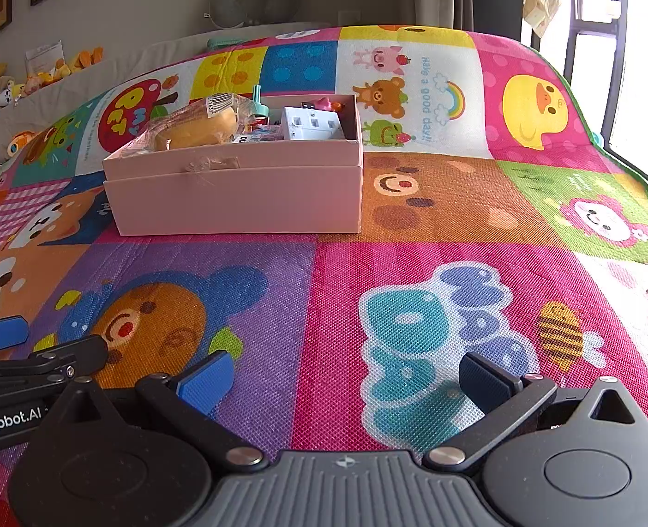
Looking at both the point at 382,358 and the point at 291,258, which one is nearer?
the point at 382,358

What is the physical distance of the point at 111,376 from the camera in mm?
149

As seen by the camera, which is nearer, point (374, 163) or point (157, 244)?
point (157, 244)

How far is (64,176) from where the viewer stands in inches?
16.65

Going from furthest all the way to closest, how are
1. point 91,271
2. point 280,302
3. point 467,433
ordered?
point 91,271, point 280,302, point 467,433

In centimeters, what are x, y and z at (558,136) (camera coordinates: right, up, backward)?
(33.5, 18.9, -39.0)

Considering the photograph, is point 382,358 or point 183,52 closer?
point 382,358

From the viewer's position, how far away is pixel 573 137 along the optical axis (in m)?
0.387

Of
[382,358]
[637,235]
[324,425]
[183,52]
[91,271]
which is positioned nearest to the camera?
[324,425]

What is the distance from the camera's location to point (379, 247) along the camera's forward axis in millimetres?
231

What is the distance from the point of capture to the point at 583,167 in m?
0.361

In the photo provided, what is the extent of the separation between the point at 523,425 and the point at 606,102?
2859 millimetres

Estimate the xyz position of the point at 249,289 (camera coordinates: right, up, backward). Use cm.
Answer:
(-4.5, -1.5, -20.2)

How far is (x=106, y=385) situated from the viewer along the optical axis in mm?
143

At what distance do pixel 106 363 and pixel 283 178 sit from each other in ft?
0.515

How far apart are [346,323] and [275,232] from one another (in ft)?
0.325

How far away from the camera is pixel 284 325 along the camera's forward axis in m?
0.178

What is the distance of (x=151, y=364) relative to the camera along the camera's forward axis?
0.514 ft

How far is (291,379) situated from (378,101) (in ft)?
1.211

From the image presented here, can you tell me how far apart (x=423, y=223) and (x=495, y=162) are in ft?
0.650

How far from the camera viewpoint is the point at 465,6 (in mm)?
634

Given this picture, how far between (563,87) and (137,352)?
0.604 m

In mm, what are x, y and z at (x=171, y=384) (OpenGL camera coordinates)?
(-46, -35, -91)
